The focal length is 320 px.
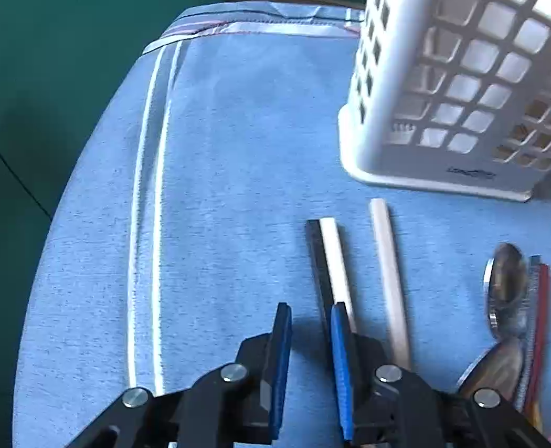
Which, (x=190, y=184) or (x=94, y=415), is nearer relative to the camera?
(x=94, y=415)

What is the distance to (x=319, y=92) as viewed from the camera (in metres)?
0.205

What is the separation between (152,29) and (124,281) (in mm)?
905

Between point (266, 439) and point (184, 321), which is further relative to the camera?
point (184, 321)

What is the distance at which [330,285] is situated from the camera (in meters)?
0.140

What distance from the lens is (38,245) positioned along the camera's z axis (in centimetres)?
51.7

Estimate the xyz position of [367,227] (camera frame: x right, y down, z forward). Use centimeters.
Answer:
(4.6, 0.1, 15.9)

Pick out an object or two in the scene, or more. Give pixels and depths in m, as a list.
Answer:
- white slotted utensil basket (478, 70): 0.099 m
- pale chopstick (337, 259): 0.147 m

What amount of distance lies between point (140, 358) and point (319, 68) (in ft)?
0.710

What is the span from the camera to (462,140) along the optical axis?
138 mm

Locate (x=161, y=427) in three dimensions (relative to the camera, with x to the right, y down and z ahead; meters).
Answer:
(-0.028, 0.048, 0.062)

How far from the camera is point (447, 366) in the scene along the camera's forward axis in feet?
0.401

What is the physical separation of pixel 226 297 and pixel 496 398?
11.1cm

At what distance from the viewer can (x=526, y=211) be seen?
0.549 feet

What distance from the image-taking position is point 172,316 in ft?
0.433

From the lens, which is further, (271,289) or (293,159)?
(293,159)

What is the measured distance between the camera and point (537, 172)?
0.146 meters

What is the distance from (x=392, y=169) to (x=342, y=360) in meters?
0.113
